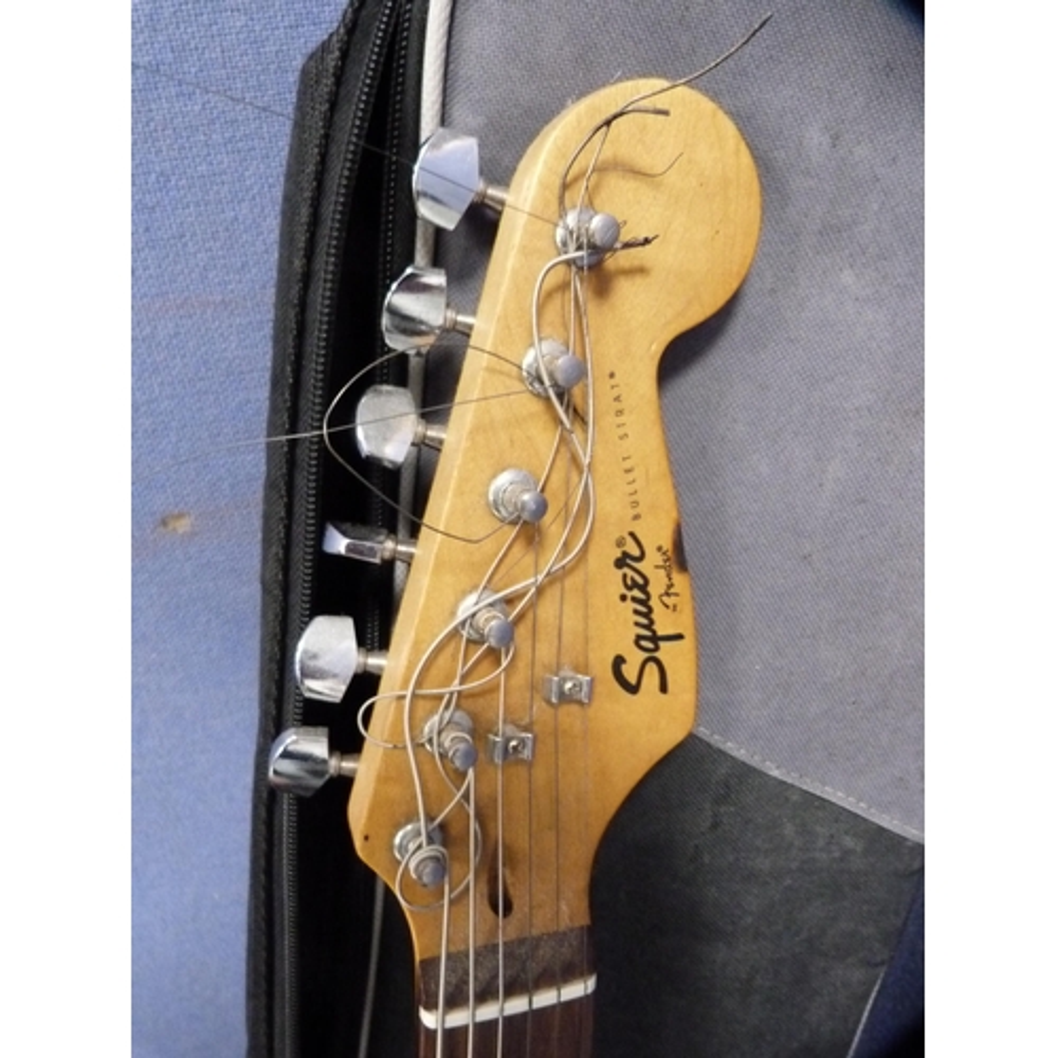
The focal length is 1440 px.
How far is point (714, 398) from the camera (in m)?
0.33
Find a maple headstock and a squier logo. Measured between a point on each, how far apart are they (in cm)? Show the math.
Maple headstock: at (566, 557), depth ≈ 28.6 cm
Squier logo: at (640, 621), depth ≈ 29.8 cm
Offset across the image ≈ 2.1 cm
Depth offset = 29.8 − 28.6 = 1.2 cm
Total distance = √(offset across the image² + depth offset²) = √(2.1² + 1.2²) = 2.4 cm
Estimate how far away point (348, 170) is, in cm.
27.3
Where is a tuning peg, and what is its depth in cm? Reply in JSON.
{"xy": [451, 180], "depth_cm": 26.7}
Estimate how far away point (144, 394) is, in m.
0.34
